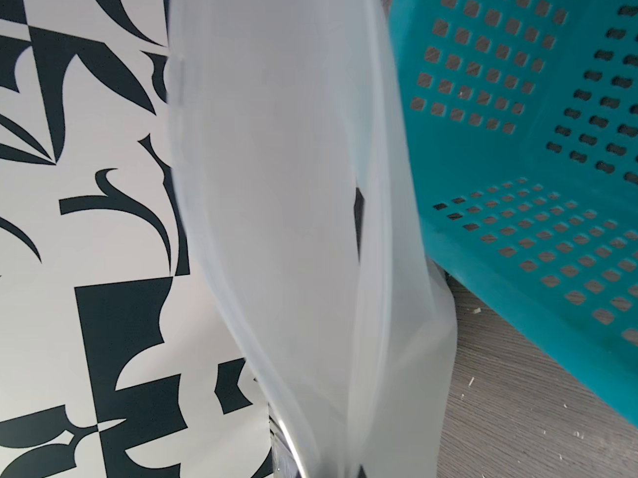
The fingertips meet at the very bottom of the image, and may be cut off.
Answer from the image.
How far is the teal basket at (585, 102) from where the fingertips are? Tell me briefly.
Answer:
Around 22.1 centimeters, I'd say.
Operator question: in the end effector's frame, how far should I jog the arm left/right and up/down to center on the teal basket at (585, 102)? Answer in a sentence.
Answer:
The gripper should go 13.5 centimeters right and 9.3 centimeters up.
